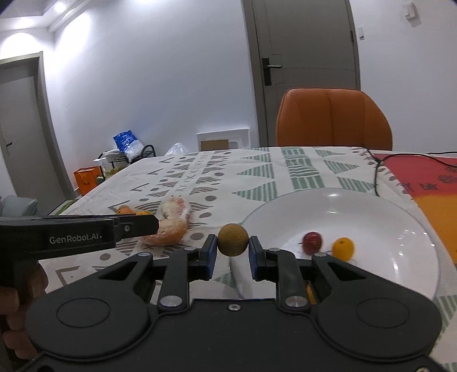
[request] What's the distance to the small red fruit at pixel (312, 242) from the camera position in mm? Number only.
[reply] 197
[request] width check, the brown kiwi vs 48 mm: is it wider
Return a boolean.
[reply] False
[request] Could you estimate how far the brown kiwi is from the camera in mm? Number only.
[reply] 126
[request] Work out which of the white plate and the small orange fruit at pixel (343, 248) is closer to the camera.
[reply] small orange fruit
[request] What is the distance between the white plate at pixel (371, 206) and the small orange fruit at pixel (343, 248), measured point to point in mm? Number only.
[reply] 81
